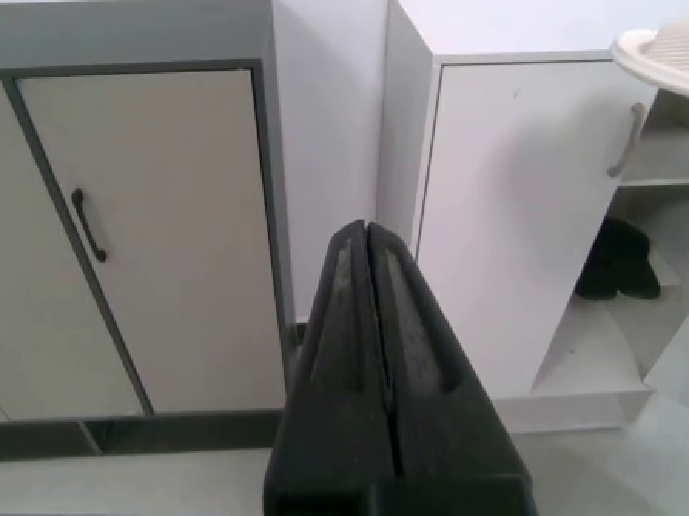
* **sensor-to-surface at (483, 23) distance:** 582 millimetres.
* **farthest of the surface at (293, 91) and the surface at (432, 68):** The surface at (293, 91).
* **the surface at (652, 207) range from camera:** 937 millimetres.
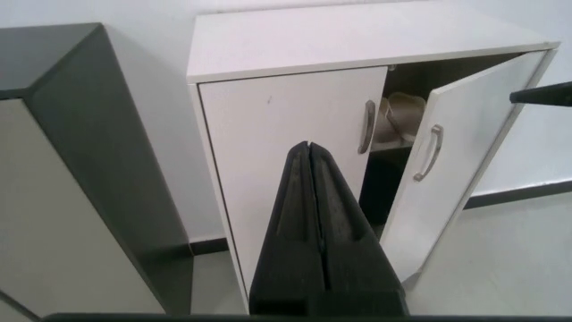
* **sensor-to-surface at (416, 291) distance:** 922 millimetres.
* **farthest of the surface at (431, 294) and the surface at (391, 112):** The surface at (431, 294).
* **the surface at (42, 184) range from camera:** 402 millimetres.
